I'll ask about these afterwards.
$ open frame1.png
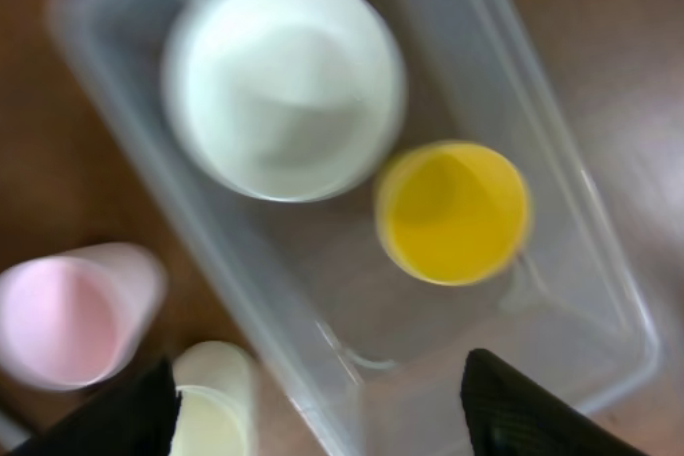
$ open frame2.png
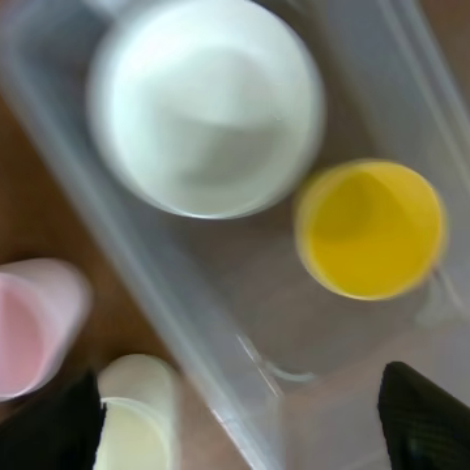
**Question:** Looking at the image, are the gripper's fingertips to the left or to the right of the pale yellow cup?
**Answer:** Left

